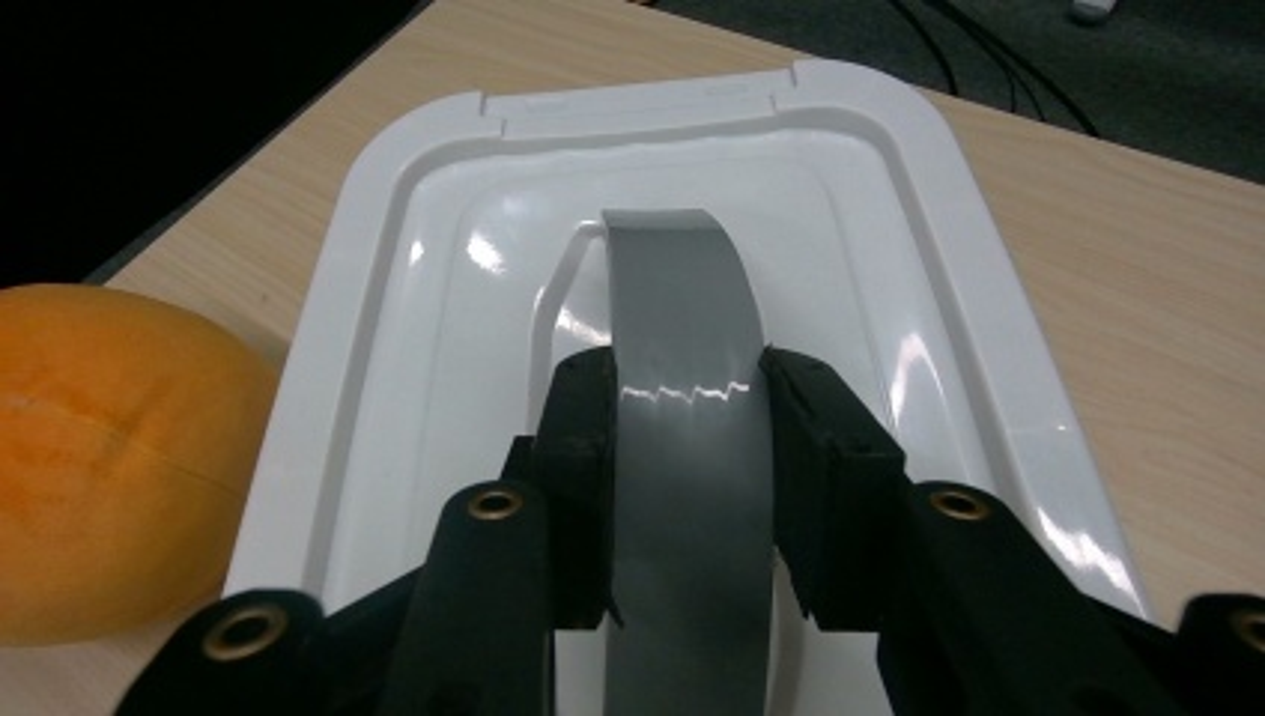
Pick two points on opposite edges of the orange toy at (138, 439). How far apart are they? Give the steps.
Actual size ≈ 11.5 cm
Endpoints: (138, 296), (138, 625)
Apparent size = 625 - 296 = 329 px
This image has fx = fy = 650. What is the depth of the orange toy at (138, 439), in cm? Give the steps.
Distance = focal length * actual size / apparent size = 650 * 11.5 / 329 = 22.7 cm
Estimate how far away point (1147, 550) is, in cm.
24.0
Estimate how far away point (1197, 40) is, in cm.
129.2
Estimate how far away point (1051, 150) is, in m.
0.34
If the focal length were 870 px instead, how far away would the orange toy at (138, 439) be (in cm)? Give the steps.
Distance = focal length * actual size / apparent size = 870 * 11.5 / 329 = 30.4 cm
